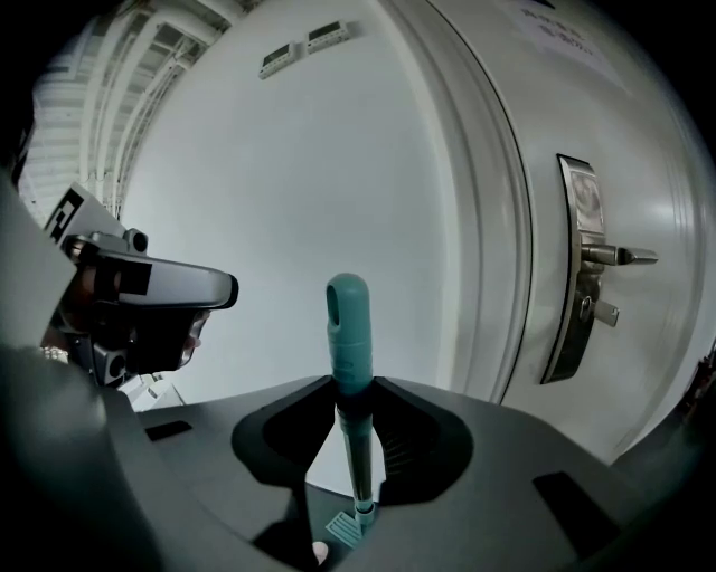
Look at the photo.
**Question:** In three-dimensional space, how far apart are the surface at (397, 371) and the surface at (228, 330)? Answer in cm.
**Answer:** As the crow flies, the surface at (397, 371) to the surface at (228, 330) is 36.5 centimeters.

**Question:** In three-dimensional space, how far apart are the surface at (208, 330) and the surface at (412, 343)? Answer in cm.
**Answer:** As the crow flies, the surface at (208, 330) to the surface at (412, 343) is 49.4 centimeters.

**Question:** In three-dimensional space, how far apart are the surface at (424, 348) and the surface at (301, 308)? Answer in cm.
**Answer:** As the crow flies, the surface at (424, 348) to the surface at (301, 308) is 19.6 centimeters.

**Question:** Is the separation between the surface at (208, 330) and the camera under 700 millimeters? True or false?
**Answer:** True

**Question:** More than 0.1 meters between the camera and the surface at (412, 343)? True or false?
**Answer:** True

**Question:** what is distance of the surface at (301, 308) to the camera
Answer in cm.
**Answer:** The depth of the surface at (301, 308) is 26.5 centimeters.

